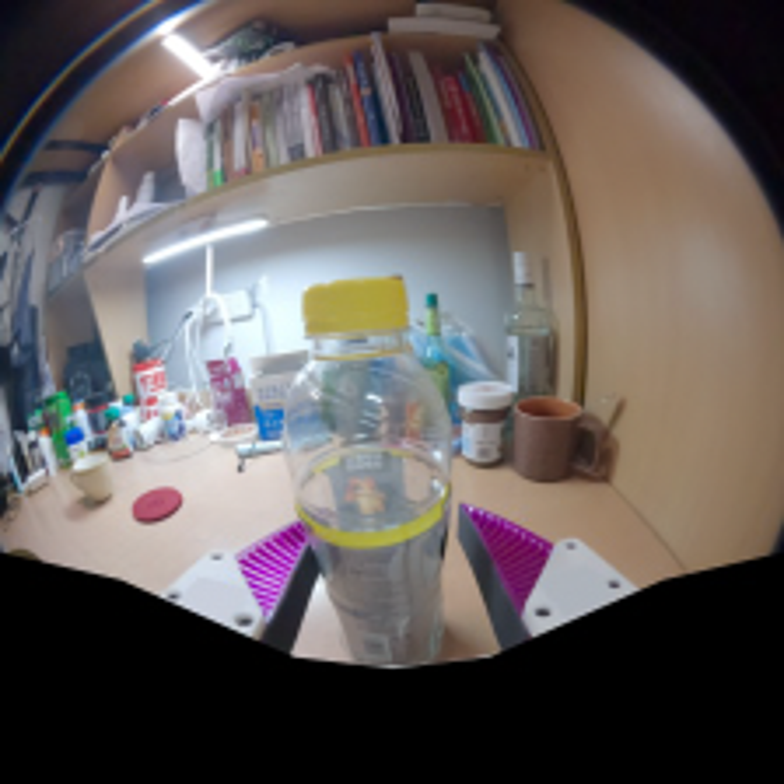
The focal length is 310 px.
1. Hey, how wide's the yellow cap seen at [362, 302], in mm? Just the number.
17
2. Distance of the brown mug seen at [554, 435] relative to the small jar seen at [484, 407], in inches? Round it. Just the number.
4
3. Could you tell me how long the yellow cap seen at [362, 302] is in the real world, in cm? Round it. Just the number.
3
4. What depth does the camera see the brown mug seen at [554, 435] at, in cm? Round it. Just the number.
35
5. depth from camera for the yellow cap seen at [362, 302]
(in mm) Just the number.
99
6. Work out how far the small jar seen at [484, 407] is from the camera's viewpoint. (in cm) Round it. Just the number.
41
